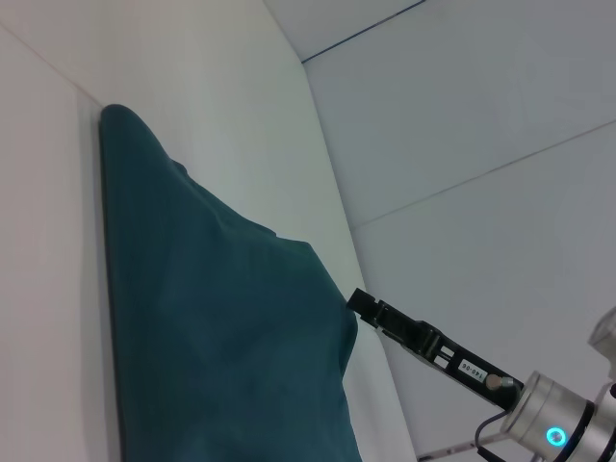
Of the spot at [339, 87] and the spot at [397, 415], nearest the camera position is the spot at [397, 415].
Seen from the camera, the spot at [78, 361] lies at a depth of 281 mm.
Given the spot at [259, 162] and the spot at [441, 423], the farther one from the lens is the spot at [441, 423].
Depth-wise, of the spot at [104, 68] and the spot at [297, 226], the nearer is the spot at [104, 68].
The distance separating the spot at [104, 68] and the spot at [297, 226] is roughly 351 mm.
